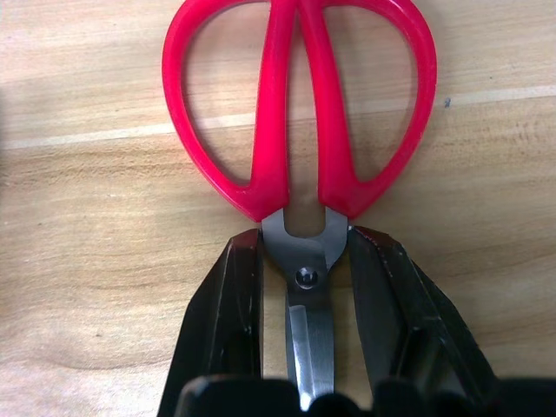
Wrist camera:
(1) The red scissors at (295, 114) — depth?
Solution: The distance from the camera to the red scissors at (295, 114) comes out to 11.6 cm.
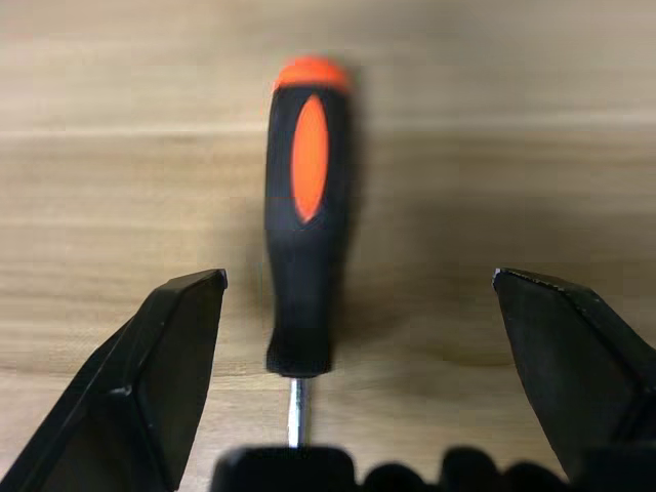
(2) Pixel (151, 204) — depth?
Solution: The distance from the camera to pixel (151, 204) comes out to 14.1 cm.
